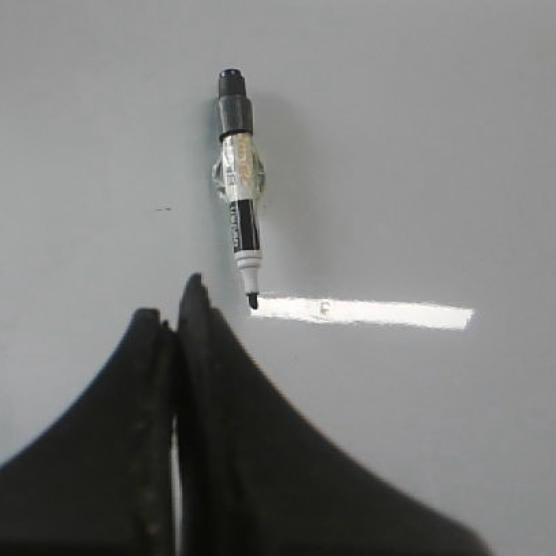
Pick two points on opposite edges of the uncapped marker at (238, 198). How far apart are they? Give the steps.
Real span ≈ 11.4 cm
Opposite edges: (238, 71), (238, 268)
Span in pixels = 268 - 71 = 197 px
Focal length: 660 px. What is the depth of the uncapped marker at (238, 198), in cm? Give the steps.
Depth = focal length · real span / span in pixels = 660 · 11.4 / 197 = 38.2 cm
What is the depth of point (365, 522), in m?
0.060
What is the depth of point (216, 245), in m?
0.381
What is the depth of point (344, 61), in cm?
40.5
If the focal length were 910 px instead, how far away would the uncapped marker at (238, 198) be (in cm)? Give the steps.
Depth = focal length · real span / span in pixels = 910 · 11.4 / 197 = 52.7 cm
